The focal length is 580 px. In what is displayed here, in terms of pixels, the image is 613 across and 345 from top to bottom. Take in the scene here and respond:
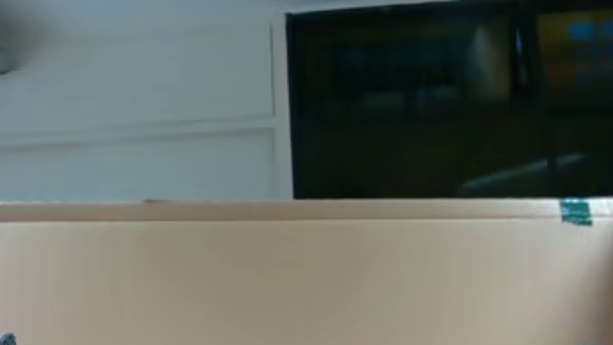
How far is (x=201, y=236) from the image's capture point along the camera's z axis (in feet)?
3.021

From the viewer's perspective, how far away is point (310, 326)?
0.885 m

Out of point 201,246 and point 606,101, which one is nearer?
point 201,246

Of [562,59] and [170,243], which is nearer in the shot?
[170,243]

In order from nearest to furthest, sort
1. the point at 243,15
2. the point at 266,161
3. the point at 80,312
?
the point at 80,312 → the point at 266,161 → the point at 243,15

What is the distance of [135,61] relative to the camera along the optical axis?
272.6 centimetres

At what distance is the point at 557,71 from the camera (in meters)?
2.800

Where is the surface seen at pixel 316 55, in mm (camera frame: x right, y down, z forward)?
(46, -573, 2811)

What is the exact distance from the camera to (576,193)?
2654 mm

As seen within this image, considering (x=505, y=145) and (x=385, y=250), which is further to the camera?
(x=505, y=145)

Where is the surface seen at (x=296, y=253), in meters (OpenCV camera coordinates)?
(-0.016, 0.129, 0.917)

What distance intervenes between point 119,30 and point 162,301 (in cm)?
220.5

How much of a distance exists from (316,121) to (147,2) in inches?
37.84

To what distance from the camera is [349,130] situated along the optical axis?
2720 millimetres

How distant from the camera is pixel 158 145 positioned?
103.26 inches

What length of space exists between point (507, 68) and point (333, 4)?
2.951 feet

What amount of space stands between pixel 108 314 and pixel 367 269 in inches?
16.06

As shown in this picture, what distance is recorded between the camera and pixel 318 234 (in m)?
0.929

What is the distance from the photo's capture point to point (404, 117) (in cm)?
274.4

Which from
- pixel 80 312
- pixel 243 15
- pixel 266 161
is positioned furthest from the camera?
pixel 243 15

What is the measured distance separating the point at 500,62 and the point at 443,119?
0.412m

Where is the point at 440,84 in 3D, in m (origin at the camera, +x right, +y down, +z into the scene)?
(0.643, -0.428, 2.787)

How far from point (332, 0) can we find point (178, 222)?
2.122 meters
